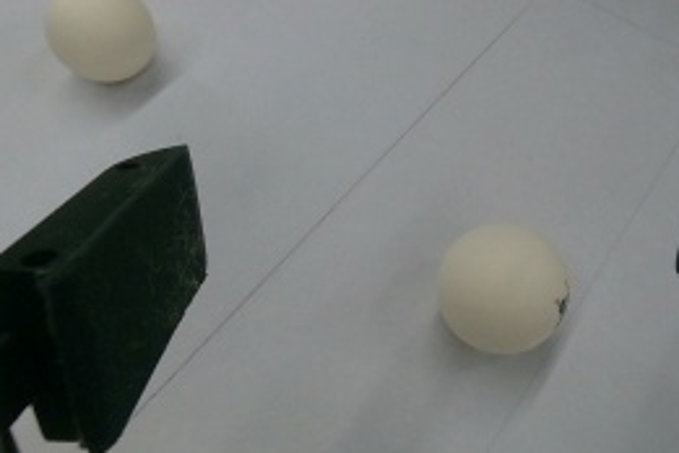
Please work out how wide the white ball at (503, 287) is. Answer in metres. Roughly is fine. The white ball at (503, 287): about 0.04 metres.
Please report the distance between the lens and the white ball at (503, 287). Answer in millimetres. Somewhere near 160 millimetres.
